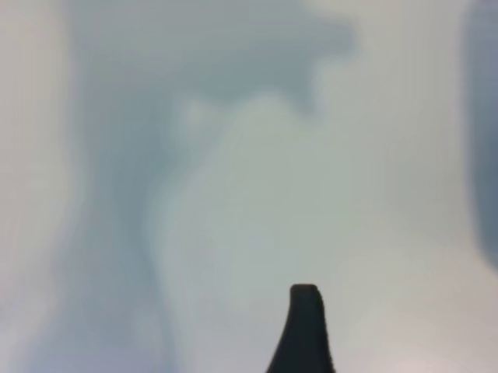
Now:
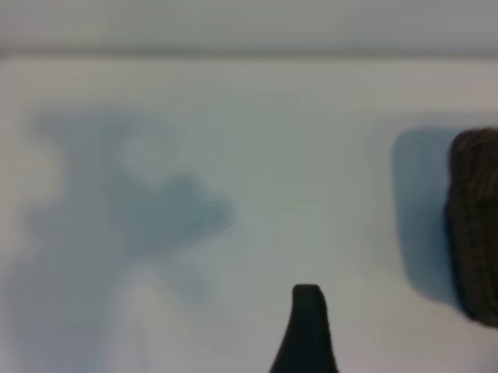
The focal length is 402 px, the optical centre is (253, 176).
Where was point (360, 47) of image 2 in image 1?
out of view
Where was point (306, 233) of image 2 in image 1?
[260, 223]
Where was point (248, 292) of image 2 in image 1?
[178, 316]
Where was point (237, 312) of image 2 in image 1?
[164, 345]
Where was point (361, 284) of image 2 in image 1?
[348, 293]
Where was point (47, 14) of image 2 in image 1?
out of view
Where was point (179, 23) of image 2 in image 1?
out of view
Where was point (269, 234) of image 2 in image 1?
[203, 228]
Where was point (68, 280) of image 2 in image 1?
out of view
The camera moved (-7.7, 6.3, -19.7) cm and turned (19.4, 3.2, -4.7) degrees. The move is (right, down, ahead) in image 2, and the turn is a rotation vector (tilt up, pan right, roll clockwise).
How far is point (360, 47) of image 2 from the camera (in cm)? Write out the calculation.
Same point in image 1: out of view, so can't triangulate
Depth ≈ 57.1 cm
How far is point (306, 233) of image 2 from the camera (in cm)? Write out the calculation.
Same point in image 1: (260, 223)
Lens distortion: small
Corrected for the turn = (260, 223) rotated by (-19.4, -3.2, 4.7) degrees = (227, 372)
Parallax in y = 372 − 233 = 139 px
Pixels from centre = 372 − 176 = 196 px
Depth = (focal length × move down − pixels from centre × move ahead) / parallax = (402 × 6.3 − 196 × (-19.7)) / 139 = (2532.6 − (-3861.2)) / 139 = 6393.8 / 139 = 46.0 cm
